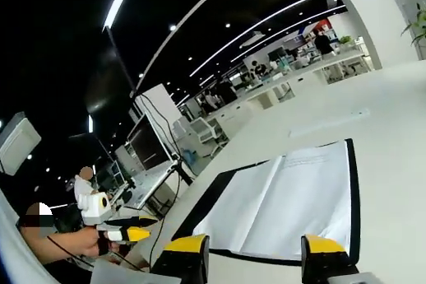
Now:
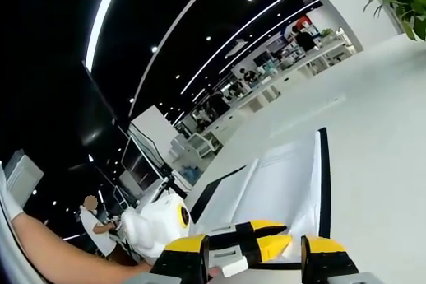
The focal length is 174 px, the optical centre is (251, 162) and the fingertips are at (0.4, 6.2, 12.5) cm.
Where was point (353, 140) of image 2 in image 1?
[379, 155]
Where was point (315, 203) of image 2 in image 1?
[346, 212]
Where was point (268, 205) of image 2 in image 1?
[299, 206]
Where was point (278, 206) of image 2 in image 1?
[310, 208]
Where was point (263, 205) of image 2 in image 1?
[293, 205]
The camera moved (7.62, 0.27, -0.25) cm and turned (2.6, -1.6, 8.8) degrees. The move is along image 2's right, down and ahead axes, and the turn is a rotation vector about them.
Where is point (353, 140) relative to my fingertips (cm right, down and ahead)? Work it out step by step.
In image 1: (379, 155)
Lens distortion: too large to triangulate
Estimated depth ≈ 27.9 cm
Right of the camera ≈ 18.7 cm
Down from the camera ≈ -4.1 cm
Offset = (right, down, depth) - fingertips = (18.7, -4.1, 27.9) - (0.4, 6.2, 12.5) = (18.3, -10.3, 15.4) cm
Would closing now pinch that exact spot? no
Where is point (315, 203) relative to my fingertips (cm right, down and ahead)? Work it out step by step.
In image 1: (346, 212)
Lens distortion: too large to triangulate
Estimated depth ≈ 22.5 cm
Right of the camera ≈ 8.9 cm
Down from the camera ≈ 5.7 cm
Offset = (right, down, depth) - fingertips = (8.9, 5.7, 22.5) - (0.4, 6.2, 12.5) = (8.5, -0.5, 10.0) cm
Would closing now pinch that exact spot? no
